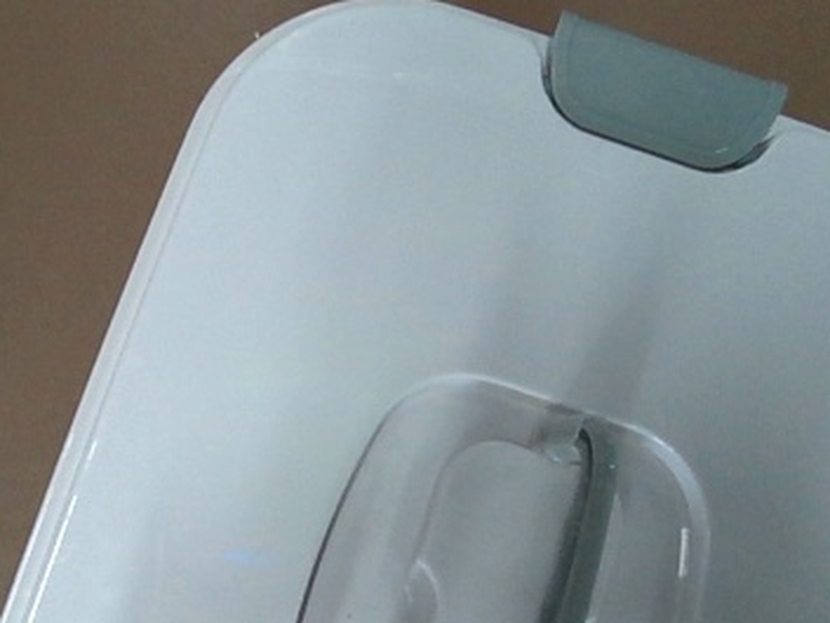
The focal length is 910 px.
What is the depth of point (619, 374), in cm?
24.7
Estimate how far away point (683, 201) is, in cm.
25.4
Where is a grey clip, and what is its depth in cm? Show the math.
Location: (666, 102)
Edges: (549, 63), (768, 135)
Size in the image = sqrt((768 - 549)**2 + (135 - 63)**2) = 231 px
Physical size ~ 6.5 cm
Depth = focal length * physical size / size in the image = 910 * 6.5 / 231 = 25.6 cm
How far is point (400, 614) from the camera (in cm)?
23.6
